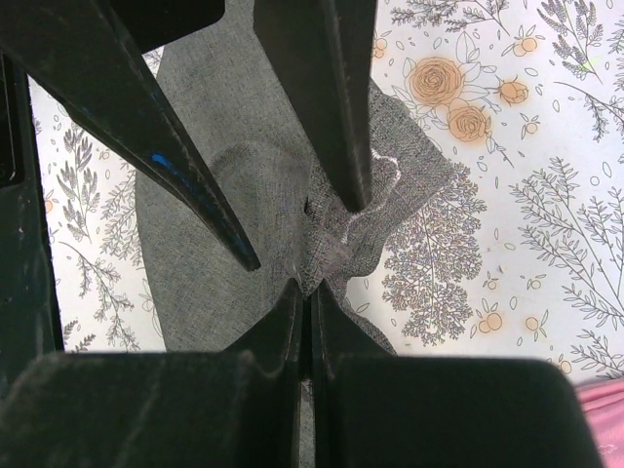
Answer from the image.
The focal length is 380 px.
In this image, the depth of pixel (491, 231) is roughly 0.266 meters.
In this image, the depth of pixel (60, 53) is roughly 0.066 meters.
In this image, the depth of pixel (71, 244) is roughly 0.314 meters.
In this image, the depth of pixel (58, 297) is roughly 0.310 meters.
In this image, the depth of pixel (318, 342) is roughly 0.086 meters.
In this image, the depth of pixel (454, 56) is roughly 0.285 meters.
